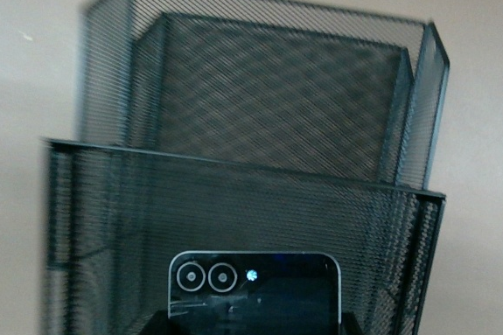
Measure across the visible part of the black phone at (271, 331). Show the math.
Actual size ≈ 7.1 cm
Edges: (170, 330), (338, 332)
Apparent size = √((338 - 170)² + (332 - 330)²) = 168 px
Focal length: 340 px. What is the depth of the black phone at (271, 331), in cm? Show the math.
Depth = focal length × actual size / apparent size = 340 × 7.1 / 168 = 14.4 cm
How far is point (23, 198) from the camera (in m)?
0.365
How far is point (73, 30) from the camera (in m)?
0.340
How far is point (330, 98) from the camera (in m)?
0.344
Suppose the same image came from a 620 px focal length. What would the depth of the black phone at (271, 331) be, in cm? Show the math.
Depth = focal length × actual size / apparent size = 620 × 7.1 / 168 = 26.2 cm
